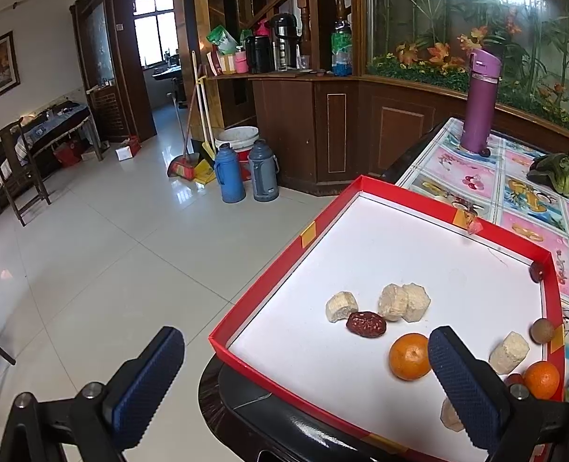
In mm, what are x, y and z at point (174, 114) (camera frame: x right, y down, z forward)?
(-1579, -1666, 3703)

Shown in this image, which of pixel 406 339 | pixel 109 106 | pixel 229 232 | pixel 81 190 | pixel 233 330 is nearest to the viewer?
pixel 406 339

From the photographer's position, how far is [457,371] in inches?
2.95

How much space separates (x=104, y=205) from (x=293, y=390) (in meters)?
2.34

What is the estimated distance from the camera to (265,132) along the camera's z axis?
1.71 meters

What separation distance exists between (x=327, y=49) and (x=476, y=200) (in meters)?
1.37

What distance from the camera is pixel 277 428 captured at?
0.17 meters

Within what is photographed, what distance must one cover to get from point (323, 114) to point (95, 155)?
302.6 cm

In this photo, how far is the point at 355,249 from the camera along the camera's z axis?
0.28 metres

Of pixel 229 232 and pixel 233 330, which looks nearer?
pixel 233 330

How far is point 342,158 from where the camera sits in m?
1.62

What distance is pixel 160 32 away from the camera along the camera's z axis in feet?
12.27

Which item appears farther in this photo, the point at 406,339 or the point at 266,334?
the point at 266,334

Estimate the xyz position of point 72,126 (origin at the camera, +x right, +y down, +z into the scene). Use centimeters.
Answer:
(-241.0, -120.7, 248.5)

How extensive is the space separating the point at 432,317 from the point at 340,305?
0.09m

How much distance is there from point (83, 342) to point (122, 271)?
1.504ft

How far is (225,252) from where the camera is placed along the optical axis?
4.739 ft

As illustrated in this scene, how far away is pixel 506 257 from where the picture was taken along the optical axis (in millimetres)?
263

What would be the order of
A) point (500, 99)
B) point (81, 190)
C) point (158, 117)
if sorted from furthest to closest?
point (158, 117), point (81, 190), point (500, 99)

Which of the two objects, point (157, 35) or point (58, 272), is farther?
point (157, 35)

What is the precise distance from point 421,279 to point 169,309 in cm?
117.1

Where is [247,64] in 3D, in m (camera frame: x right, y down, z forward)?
(-0.226, -0.966, 1.480)

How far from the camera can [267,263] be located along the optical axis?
136.0 cm
